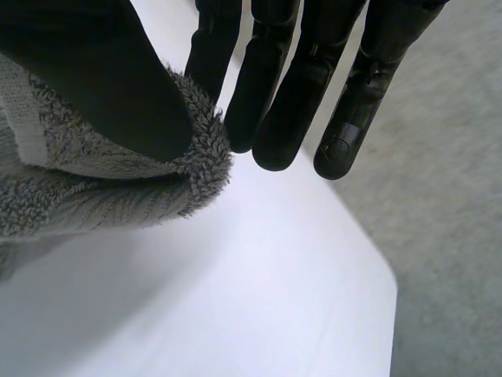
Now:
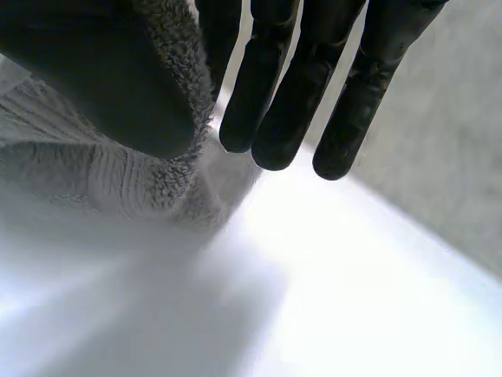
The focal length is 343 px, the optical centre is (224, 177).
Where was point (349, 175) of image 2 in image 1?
hidden
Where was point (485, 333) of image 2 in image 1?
[304, 245]
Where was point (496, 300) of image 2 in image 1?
[338, 229]
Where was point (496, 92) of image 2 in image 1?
[402, 68]
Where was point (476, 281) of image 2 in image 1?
[332, 214]
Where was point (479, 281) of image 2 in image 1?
[336, 214]
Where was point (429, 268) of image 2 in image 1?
[293, 196]
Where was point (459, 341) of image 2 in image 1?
[275, 244]
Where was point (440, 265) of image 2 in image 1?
[306, 196]
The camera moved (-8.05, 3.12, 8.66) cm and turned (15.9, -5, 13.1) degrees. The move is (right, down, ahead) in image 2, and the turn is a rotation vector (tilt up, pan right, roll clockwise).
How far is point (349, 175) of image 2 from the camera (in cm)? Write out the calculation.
In image 1: hidden, so can't triangulate
Estimated depth ≈ 62.1 cm
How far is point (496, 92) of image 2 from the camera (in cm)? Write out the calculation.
In image 1: (402, 68)
Lens distortion: small
Without the rotation = (402, 68) rotated by (-15.9, 5, -13.1) degrees = (410, 124)
Disparity in x = 410 - 496 = -86 px
Pixels from centre = 410 - 224 = 186 px
Depth = (focal length * move right - pixels from centre * move ahead) / disparity = (343 * (-8.05) - 186 * 8.66) / (-86) = (-2761.15 - 1610.76) / (-86) = -4371.91 / (-86) = 50.8 cm
